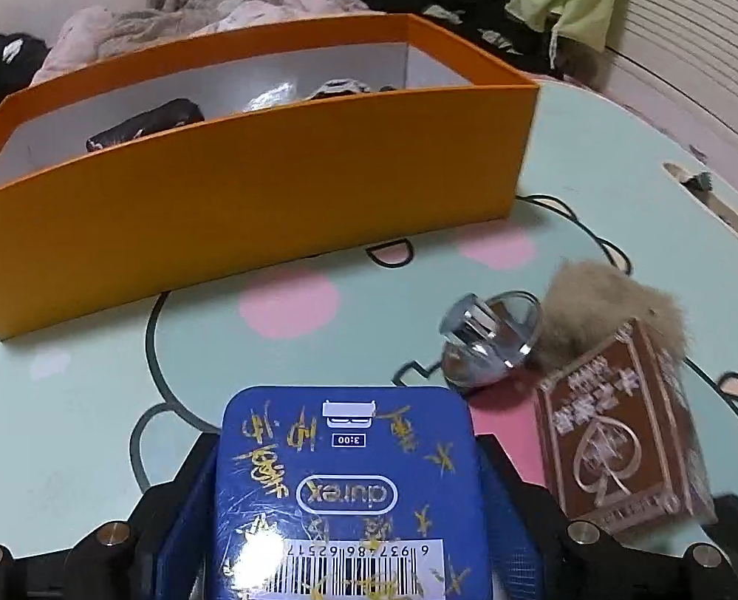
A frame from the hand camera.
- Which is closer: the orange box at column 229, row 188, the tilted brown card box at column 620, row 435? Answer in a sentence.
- Comparing how far the orange box at column 229, row 188 and the tilted brown card box at column 620, row 435 are from the camera, the nearer is the tilted brown card box.
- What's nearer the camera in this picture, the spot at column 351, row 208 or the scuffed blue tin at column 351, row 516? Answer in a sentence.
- Comparing the spot at column 351, row 208 and the scuffed blue tin at column 351, row 516, the smaller distance from the camera belongs to the scuffed blue tin at column 351, row 516.
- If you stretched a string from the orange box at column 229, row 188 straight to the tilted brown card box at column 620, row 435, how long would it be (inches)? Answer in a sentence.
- In the real scene, the orange box at column 229, row 188 and the tilted brown card box at column 620, row 435 are separated by 5.4 inches, point to point.
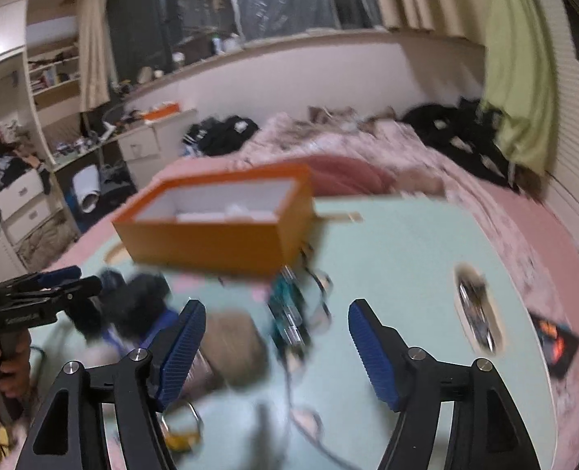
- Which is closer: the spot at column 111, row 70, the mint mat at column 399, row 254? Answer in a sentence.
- Comparing how far the spot at column 111, row 70 and the mint mat at column 399, row 254 are from the camera, the nearer is the mint mat at column 399, row 254.
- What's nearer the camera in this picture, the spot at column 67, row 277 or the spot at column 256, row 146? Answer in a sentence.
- Comparing the spot at column 67, row 277 and the spot at column 256, row 146, the smaller distance from the camera belongs to the spot at column 67, row 277.
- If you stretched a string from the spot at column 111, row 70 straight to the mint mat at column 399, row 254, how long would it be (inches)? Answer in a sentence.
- In the real scene, the spot at column 111, row 70 and the mint mat at column 399, row 254 are separated by 95.8 inches, point to point.
